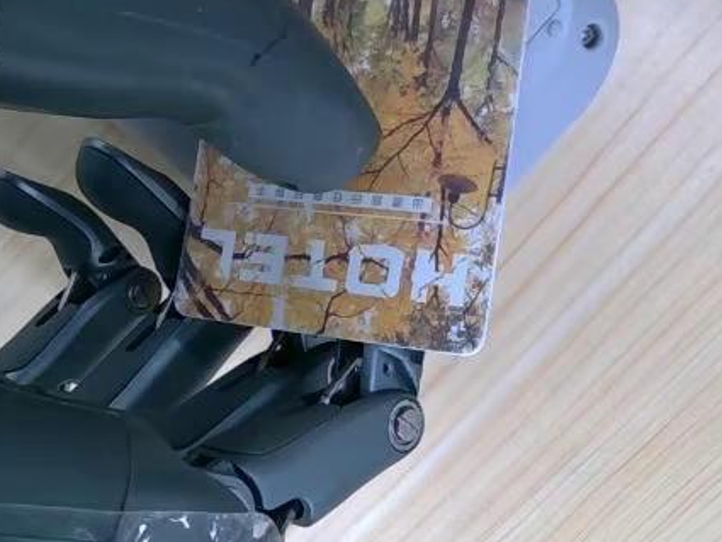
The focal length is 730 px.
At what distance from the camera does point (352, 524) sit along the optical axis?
0.721 feet

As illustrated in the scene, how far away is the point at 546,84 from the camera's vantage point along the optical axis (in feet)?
0.522

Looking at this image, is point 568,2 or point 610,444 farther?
point 610,444

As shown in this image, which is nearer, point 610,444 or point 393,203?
point 393,203

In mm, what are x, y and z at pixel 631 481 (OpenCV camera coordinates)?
(82, 64, 222)

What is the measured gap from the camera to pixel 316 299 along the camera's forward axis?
0.130m

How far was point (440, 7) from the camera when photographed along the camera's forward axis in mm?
126

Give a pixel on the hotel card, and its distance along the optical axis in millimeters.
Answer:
[423,77], 127 millimeters

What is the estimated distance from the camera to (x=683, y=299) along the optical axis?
0.201m

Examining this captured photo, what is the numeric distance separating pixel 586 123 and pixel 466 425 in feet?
0.295

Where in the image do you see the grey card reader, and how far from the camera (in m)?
[563,11], 0.153 m

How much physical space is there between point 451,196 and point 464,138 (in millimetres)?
10

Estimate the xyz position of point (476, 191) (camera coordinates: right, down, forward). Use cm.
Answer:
(2.0, -1.4, 12.5)

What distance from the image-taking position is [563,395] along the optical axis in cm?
21.0

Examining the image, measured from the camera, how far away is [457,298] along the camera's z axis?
0.411ft

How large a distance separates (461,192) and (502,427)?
0.352 feet

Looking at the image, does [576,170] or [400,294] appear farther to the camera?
[576,170]

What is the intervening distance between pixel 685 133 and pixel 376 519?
0.139 metres

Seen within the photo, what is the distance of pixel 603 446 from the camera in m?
0.217
